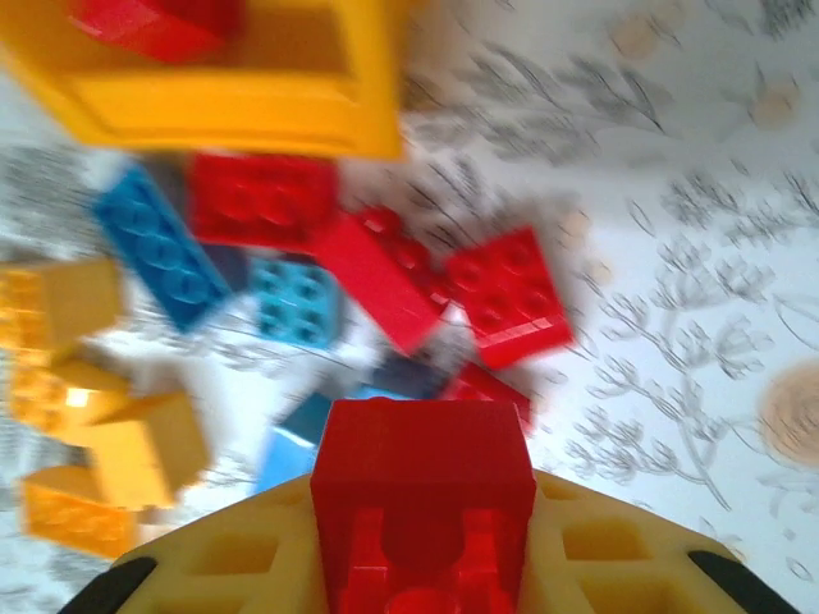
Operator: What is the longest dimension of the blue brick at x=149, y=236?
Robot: approx. 0.059 meters
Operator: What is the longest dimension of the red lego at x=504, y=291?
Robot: approx. 0.041 meters
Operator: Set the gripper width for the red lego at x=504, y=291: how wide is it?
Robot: approx. 0.029 meters
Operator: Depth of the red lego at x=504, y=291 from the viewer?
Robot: approx. 0.163 meters
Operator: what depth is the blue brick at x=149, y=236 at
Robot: approx. 0.193 meters
